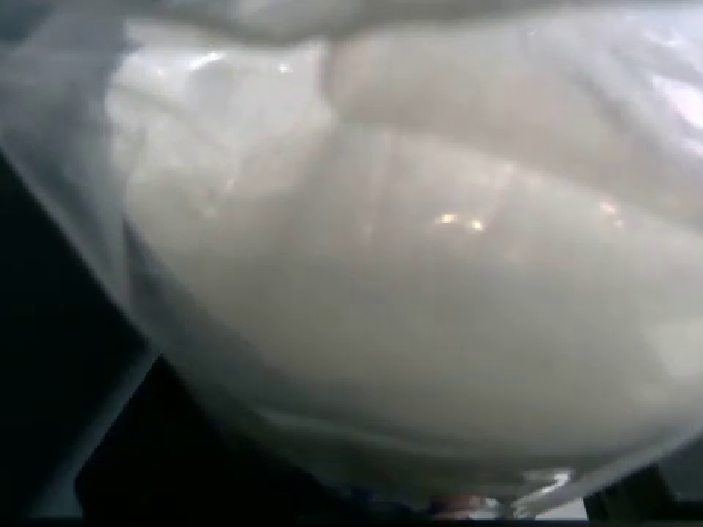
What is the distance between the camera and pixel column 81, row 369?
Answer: 20.5 cm.
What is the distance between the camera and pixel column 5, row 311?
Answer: 21.7 cm.
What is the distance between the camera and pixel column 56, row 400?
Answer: 19.7 cm.
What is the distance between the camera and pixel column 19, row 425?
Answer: 19.1 cm.
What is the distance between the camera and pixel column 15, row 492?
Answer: 17.7 cm.
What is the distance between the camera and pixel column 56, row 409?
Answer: 19.5 cm.
